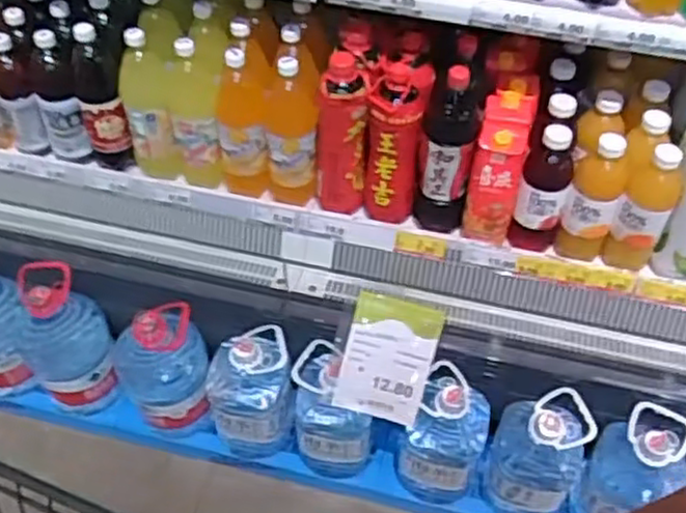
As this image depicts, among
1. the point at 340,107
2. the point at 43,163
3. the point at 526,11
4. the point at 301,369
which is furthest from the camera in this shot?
the point at 43,163

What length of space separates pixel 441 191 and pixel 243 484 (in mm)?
655

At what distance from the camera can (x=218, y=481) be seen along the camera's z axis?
138.7 centimetres

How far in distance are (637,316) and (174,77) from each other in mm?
853

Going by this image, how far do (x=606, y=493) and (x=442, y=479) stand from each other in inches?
10.45

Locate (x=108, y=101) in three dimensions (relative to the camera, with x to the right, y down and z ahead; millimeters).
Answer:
(-395, -263, 1253)

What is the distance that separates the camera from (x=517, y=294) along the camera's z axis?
1.243m

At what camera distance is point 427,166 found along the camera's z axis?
1.170 metres

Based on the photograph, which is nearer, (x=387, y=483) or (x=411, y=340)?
(x=411, y=340)

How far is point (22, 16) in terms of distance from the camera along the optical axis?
1.304 m

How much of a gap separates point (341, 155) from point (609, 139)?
0.410 metres

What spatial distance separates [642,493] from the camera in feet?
4.021

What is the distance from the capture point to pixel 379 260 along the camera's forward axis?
4.239 ft

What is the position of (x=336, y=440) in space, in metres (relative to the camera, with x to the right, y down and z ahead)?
(-0.010, 0.312, 1.273)

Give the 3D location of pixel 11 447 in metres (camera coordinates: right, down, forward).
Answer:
(-0.629, 0.363, 1.434)

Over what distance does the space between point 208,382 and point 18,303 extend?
358 mm

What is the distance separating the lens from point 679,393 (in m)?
1.188

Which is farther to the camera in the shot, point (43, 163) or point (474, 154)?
point (43, 163)

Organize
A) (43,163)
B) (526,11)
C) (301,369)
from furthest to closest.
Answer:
(43,163)
(301,369)
(526,11)

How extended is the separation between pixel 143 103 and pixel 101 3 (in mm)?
200

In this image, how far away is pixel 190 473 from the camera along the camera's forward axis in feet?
4.566

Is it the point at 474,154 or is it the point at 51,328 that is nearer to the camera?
the point at 474,154

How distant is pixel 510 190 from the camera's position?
1.156 m
